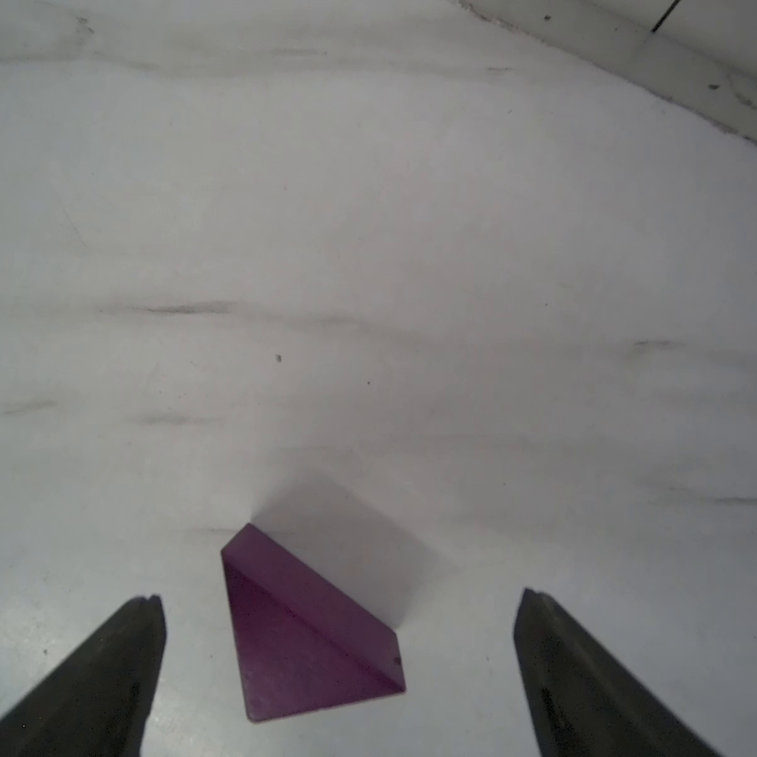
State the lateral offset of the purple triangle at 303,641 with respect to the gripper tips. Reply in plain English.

Close to 10 mm left.

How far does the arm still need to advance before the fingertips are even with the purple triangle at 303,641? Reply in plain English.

It's 7 mm.

